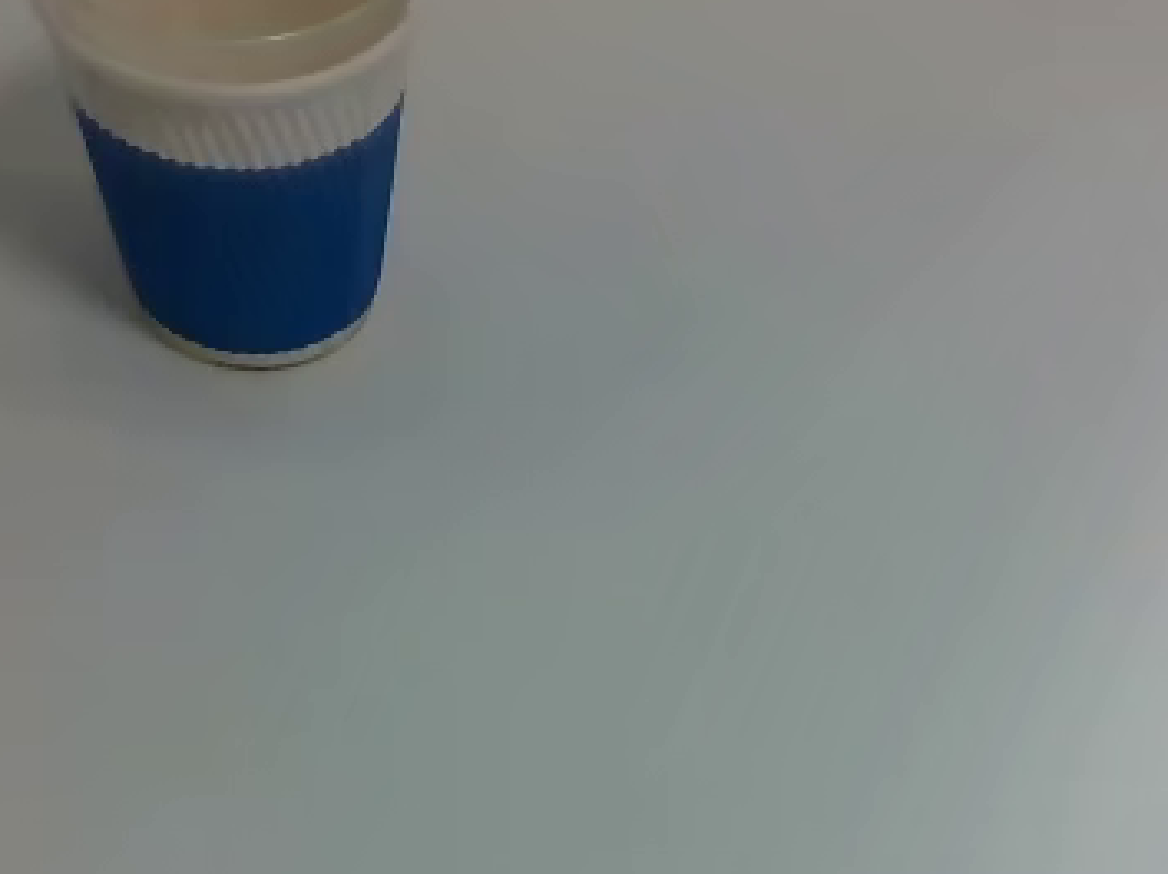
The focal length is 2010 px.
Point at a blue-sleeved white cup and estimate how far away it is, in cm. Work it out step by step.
Location: (259, 196)
Opposite edges: (84, 132), (398, 132)
Size in the image = 398 - 84 = 314 px
Actual size ≈ 5.1 cm
Depth = focal length · actual size / size in the image = 2010 · 5.1 / 314 = 32.6 cm
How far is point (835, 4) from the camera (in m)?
0.465
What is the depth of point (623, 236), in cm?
40.9
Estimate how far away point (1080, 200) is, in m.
0.433
